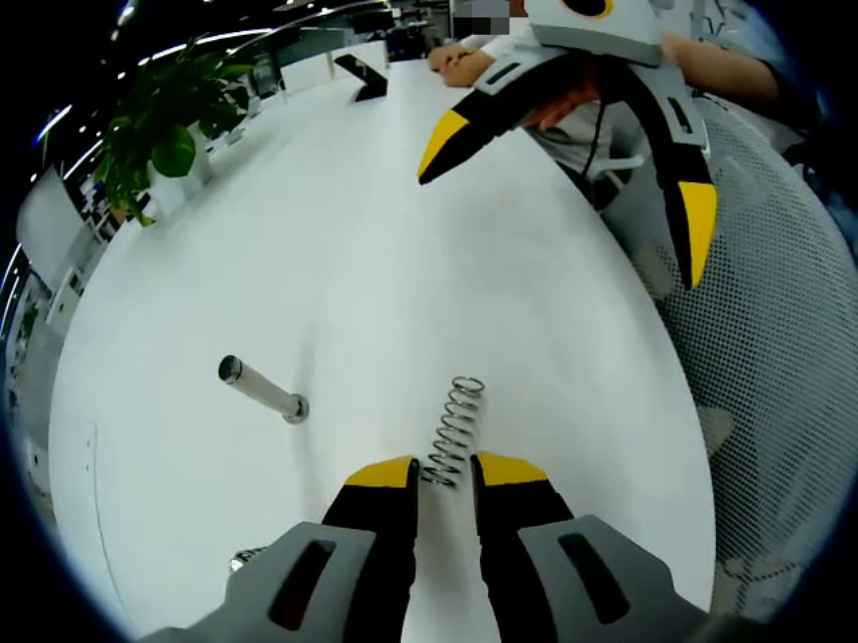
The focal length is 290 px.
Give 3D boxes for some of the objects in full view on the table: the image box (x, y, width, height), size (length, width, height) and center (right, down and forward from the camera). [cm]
1. silver metal cylinder: [219, 355, 89, 68]; [1.5, 1.2, 5.9]; [-7.7, 3.4, 11.8] cm

